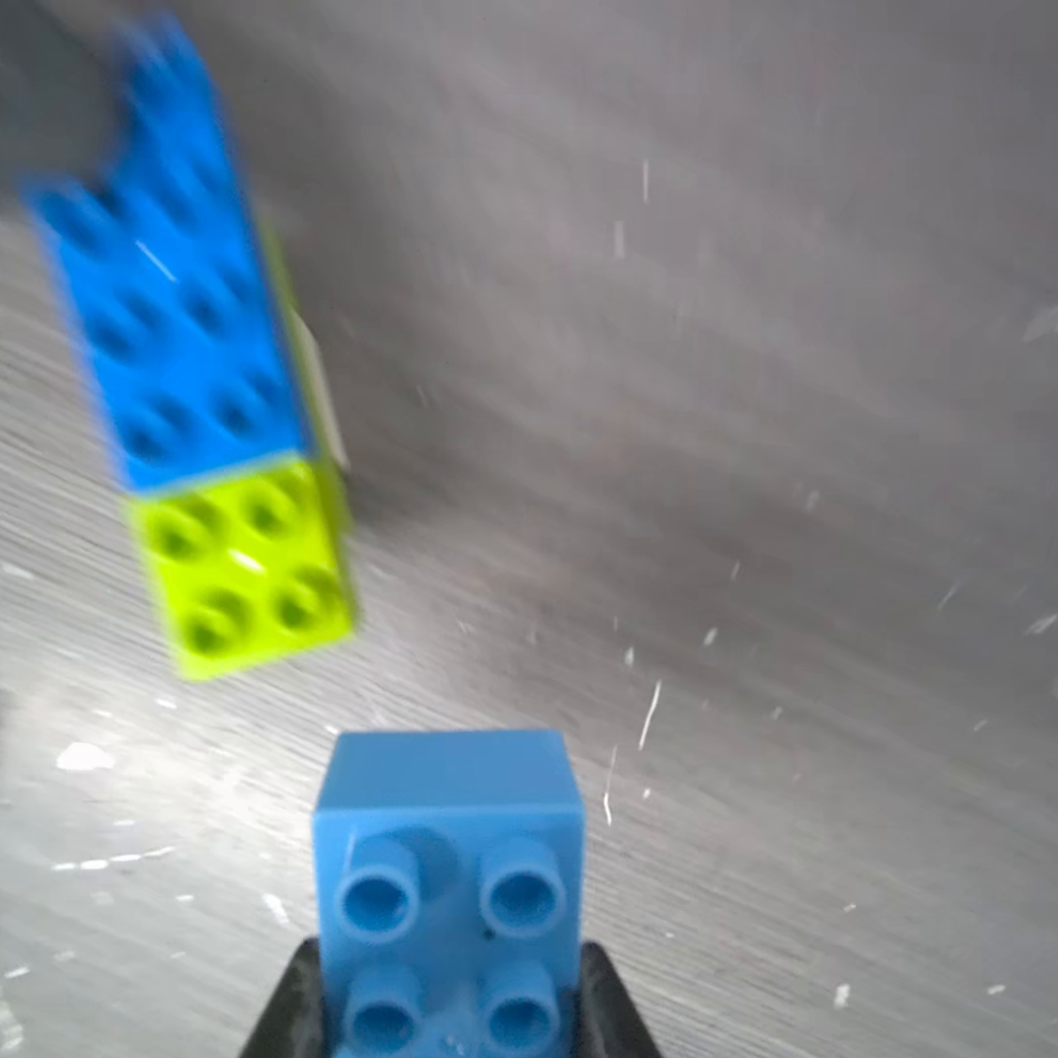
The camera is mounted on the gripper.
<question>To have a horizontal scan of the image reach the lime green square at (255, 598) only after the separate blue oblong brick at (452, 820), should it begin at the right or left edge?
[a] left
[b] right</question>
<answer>b</answer>
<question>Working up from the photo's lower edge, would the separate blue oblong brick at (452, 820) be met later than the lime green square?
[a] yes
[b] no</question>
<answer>b</answer>
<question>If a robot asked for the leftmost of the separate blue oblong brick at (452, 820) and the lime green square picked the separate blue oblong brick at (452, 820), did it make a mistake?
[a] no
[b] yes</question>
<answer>b</answer>
